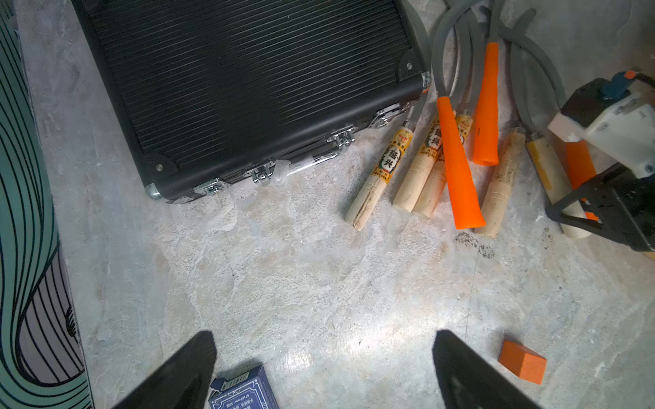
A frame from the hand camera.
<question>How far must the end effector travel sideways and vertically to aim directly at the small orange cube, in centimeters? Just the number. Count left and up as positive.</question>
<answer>(-23.6, -18.3)</answer>
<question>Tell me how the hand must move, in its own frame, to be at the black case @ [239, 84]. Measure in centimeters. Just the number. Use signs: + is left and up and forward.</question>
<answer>(+7.9, +8.8, +18.1)</answer>
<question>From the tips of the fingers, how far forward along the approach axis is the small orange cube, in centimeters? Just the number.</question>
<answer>9.8</answer>
